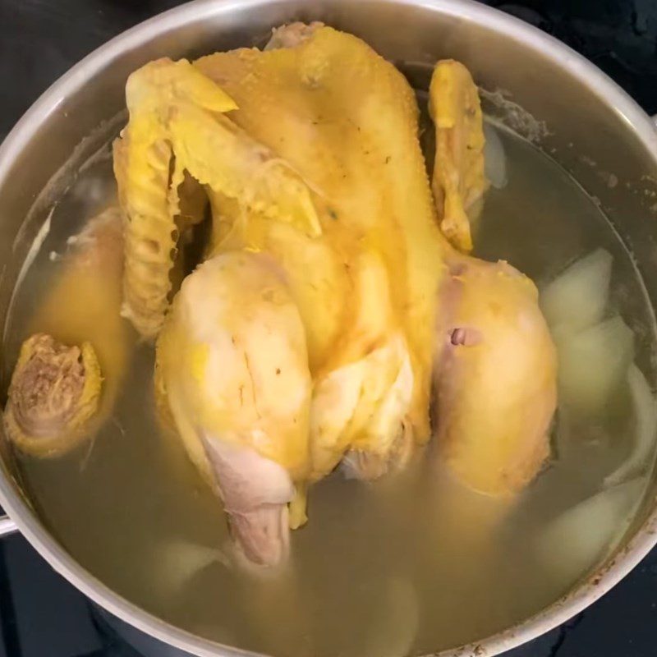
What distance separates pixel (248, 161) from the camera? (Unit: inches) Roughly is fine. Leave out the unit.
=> 23
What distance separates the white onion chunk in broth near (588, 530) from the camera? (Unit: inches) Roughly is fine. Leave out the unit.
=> 26
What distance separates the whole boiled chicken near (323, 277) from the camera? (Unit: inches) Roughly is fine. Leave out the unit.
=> 23
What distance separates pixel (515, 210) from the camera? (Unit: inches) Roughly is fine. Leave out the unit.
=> 29
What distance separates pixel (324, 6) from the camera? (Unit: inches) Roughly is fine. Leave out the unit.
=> 27
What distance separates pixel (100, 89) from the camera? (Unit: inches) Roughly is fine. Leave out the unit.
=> 27
